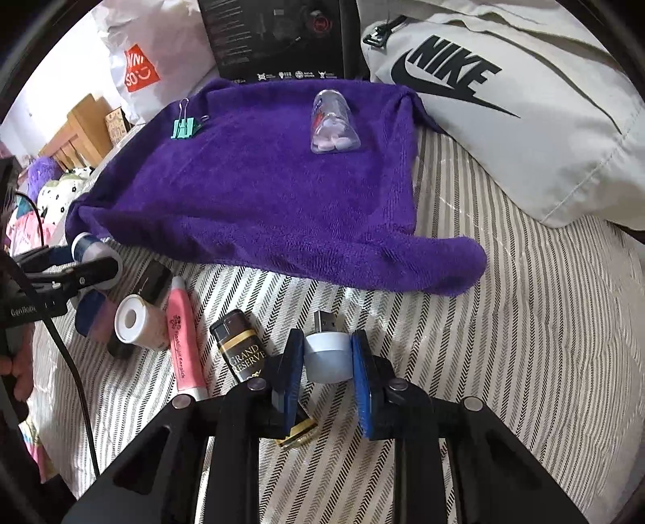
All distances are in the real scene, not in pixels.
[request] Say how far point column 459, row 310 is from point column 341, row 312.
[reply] 69 millimetres.
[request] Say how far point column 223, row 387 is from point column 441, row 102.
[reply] 271 millimetres.
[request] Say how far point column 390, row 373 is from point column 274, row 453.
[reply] 77 millimetres.
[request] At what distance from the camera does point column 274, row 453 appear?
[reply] 102 millimetres.
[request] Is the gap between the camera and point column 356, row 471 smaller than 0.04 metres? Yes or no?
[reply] No.
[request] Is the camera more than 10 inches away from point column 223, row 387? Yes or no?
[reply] No.
